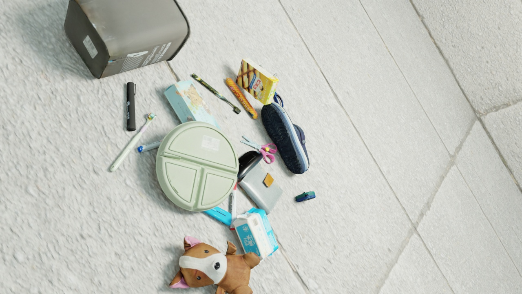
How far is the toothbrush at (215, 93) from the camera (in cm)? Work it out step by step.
Edge pixels: (192, 74), (239, 113)
Physical size across the view ≈ 18.6 cm
Size in pixels = √((239 − 192)² + (113 − 74)²) = 61 px
Focal length ≈ 370 px
Distance from the camera = focal length × physical size ÷ size in pixels = 370 × 18.6 ÷ 61 = 112.8 cm
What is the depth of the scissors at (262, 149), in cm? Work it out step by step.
Edge pixels: (240, 141), (277, 151)
Physical size across the view ≈ 11.7 cm
Size in pixels = √((277 − 240)² + (151 − 141)²) = 38 px
Distance from the camera = focal length × physical size ÷ size in pixels = 370 × 11.7 ÷ 38 = 113.9 cm
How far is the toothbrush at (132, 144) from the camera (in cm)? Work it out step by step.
Edge pixels: (153, 113), (111, 171)
Physical size across the view ≈ 17.5 cm
Size in pixels = √((153 − 111)² + (171 − 113)²) = 72 px
Distance from the camera = focal length × physical size ÷ size in pixels = 370 × 17.5 ÷ 72 = 89.9 cm
